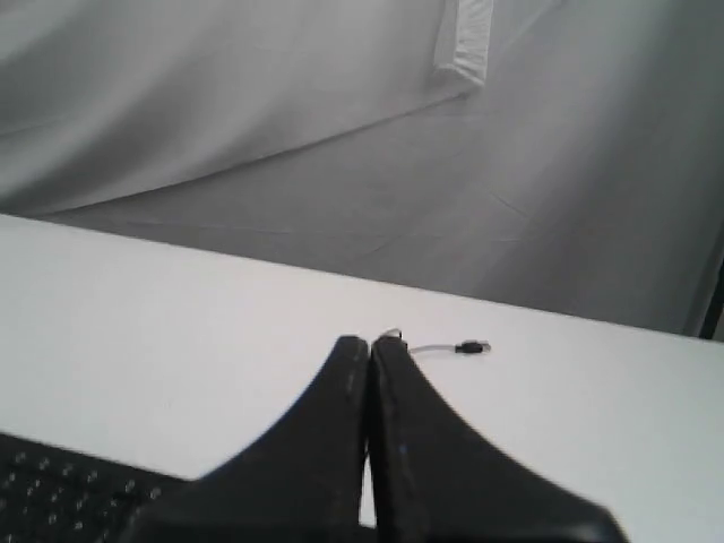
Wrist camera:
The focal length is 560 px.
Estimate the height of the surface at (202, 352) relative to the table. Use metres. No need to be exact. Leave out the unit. 0.00
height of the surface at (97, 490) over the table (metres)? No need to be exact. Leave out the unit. 0.02
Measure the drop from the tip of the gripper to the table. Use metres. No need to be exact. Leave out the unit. 0.25
